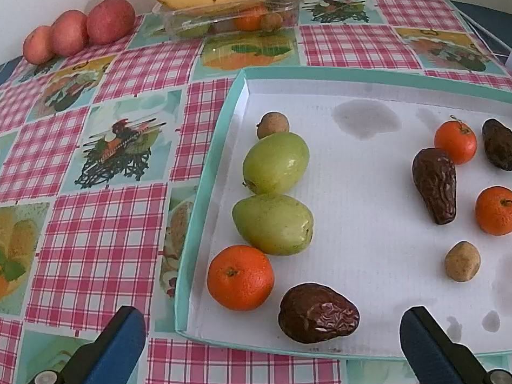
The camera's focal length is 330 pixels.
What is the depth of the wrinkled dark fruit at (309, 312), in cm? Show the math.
Physical size ≈ 4.4 cm
Endpoints: (277, 320), (353, 303)
Apparent size = √((353 − 277)² + (320 − 303)²) = 78 px
Distance from the camera = focal length × physical size ÷ apparent size = 330 × 4.4 ÷ 78 = 18.6 cm
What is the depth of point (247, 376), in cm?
18.7
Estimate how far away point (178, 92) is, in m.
0.323
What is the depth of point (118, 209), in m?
0.260
